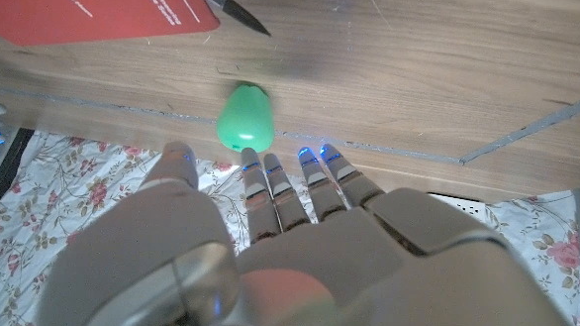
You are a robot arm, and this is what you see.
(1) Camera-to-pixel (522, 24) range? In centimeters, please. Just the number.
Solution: 15.3
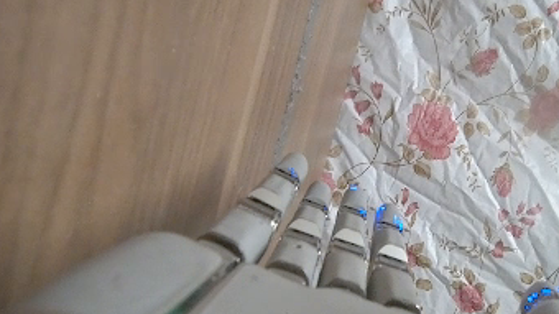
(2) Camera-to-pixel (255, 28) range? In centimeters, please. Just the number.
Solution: 21.4
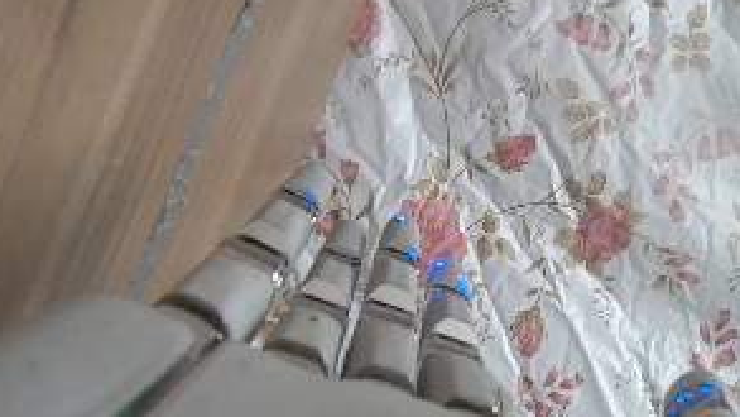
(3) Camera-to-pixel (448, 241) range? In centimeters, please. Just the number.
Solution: 54.7
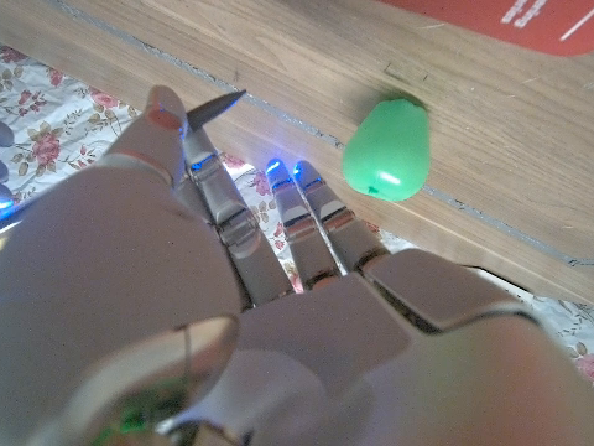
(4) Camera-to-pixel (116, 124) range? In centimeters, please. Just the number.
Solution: 54.2
